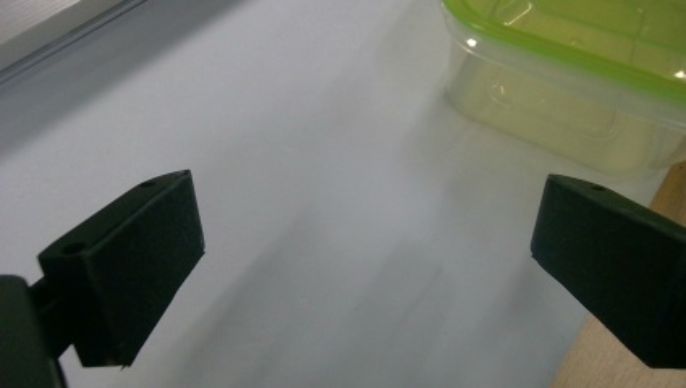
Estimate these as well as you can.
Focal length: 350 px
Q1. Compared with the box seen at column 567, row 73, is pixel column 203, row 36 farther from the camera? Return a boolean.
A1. true

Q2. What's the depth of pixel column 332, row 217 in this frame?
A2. 129 mm

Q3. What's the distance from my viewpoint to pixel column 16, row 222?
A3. 130 mm

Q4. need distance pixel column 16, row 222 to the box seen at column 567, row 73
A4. 193 mm

